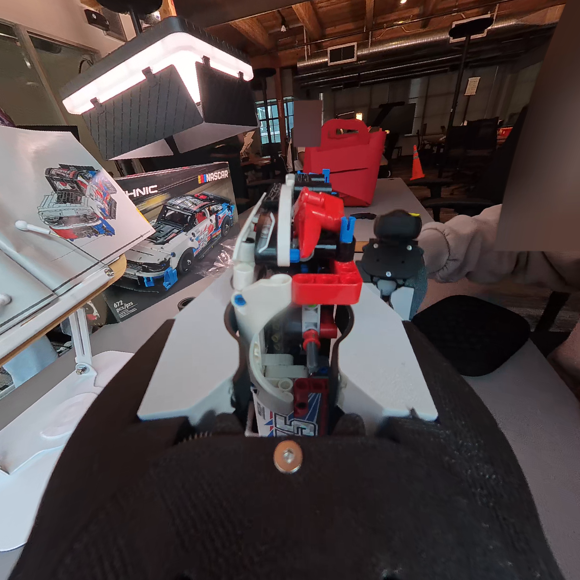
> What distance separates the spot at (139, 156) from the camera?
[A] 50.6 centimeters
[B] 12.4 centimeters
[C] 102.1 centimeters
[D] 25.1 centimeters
A
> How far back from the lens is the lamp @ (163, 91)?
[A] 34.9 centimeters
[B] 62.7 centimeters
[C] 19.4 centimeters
A
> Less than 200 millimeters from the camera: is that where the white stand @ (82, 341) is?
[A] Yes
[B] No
B
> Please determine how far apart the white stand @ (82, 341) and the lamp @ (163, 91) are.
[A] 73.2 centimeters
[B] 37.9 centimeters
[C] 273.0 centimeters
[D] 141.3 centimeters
B
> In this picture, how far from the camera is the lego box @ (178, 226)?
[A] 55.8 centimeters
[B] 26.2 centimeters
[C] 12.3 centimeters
A
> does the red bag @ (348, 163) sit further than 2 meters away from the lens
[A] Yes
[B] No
B
